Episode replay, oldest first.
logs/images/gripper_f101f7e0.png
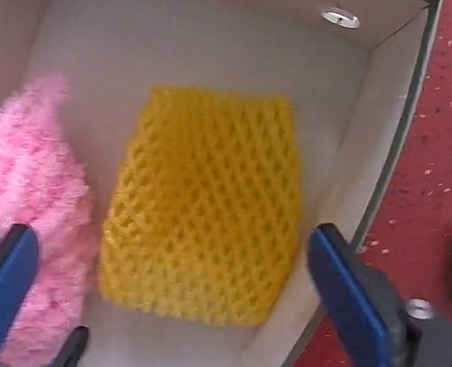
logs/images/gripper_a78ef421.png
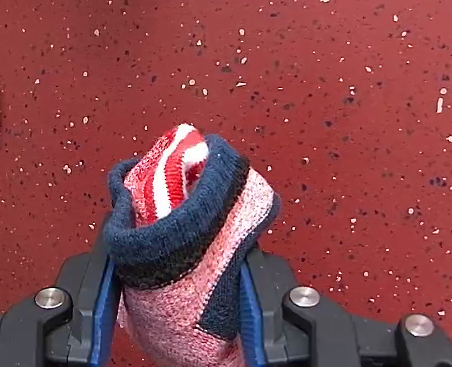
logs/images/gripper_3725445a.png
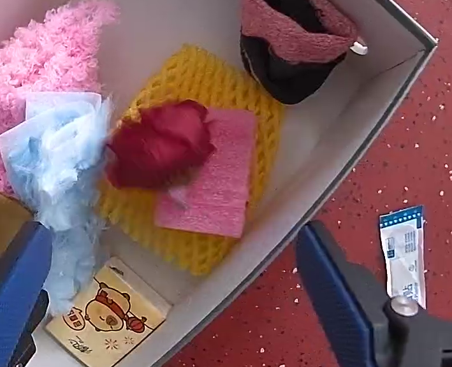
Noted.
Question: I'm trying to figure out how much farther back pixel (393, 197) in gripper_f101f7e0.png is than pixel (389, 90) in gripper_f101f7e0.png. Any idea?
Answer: Along the optical axis, pixel (393, 197) in gripper_f101f7e0.png is offset behind pixel (389, 90) in gripper_f101f7e0.png by 72 mm.

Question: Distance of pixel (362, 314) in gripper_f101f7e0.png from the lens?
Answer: The depth at pixel (362, 314) in gripper_f101f7e0.png is 87 mm.

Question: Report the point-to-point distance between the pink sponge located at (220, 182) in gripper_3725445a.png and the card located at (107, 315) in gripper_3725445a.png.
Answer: Measured in 3D, the distance from the pink sponge located at (220, 182) in gripper_3725445a.png to the card located at (107, 315) in gripper_3725445a.png is 117 mm.

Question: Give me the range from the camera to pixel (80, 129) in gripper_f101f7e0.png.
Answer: The estimated depth of pixel (80, 129) in gripper_f101f7e0.png from the camera is 224 mm.

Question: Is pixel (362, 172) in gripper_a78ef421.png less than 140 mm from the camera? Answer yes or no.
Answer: no

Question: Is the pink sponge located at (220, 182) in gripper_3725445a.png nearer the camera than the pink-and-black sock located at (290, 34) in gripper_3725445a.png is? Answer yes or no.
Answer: no

